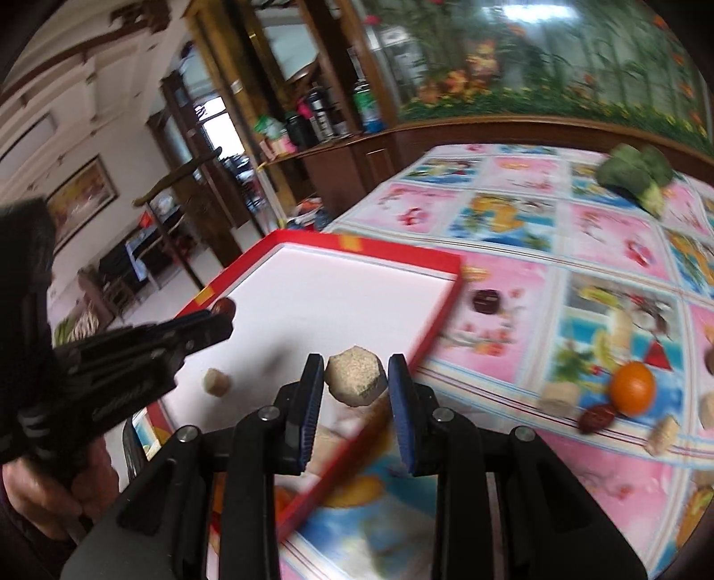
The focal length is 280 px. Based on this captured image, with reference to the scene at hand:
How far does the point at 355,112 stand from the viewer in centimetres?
128.6

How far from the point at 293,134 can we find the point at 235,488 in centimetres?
176.2

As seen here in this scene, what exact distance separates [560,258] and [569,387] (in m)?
0.15

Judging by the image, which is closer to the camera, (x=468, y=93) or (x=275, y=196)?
(x=468, y=93)

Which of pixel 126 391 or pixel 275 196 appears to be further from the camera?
pixel 275 196

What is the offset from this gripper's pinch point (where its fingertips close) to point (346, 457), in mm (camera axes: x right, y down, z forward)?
(-5, 52, 1)

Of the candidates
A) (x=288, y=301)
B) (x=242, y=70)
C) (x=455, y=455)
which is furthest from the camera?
(x=242, y=70)

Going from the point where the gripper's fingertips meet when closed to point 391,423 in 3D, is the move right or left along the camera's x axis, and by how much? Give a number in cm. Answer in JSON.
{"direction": "right", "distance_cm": 2.2}

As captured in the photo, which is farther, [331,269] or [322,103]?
[322,103]

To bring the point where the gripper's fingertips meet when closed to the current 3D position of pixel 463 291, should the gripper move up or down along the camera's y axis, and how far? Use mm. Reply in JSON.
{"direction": "up", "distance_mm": 39}

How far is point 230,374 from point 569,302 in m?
0.29

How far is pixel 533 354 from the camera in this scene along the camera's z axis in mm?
155

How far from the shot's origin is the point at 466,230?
0.938 ft

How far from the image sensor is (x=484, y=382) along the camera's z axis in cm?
15.6

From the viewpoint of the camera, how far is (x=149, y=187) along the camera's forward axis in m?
3.40

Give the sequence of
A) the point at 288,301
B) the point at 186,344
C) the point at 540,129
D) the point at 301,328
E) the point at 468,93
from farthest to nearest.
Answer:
the point at 468,93, the point at 540,129, the point at 288,301, the point at 301,328, the point at 186,344

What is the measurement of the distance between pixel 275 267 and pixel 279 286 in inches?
1.83

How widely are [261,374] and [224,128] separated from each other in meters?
5.15

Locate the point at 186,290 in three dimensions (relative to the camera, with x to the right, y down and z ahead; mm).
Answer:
(-1758, -44, 2510)

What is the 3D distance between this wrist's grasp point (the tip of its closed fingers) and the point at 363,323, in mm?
96

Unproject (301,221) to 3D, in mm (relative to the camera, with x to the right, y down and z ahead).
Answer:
(-341, -479, 1734)

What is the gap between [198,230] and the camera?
0.98 metres

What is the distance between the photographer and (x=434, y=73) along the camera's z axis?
3.084 ft

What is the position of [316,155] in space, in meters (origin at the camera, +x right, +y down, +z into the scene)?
(-0.221, -0.821, 1.469)

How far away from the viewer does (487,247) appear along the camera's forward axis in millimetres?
252

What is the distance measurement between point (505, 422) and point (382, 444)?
7.5cm

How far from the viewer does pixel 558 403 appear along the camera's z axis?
0.11 m
